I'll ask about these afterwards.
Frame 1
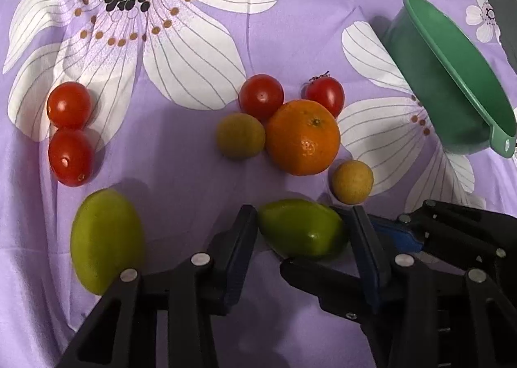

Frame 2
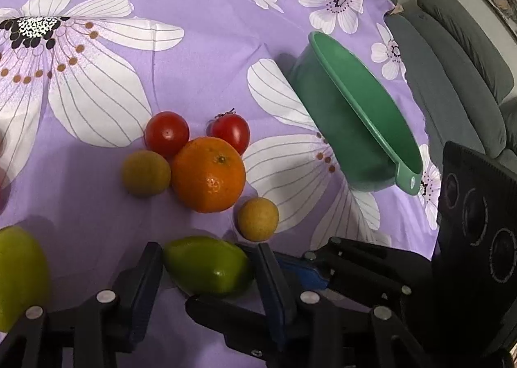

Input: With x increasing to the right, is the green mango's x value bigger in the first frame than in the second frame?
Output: yes
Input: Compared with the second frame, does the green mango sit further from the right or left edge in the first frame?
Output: left
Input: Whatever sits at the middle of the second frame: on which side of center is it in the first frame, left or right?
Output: right
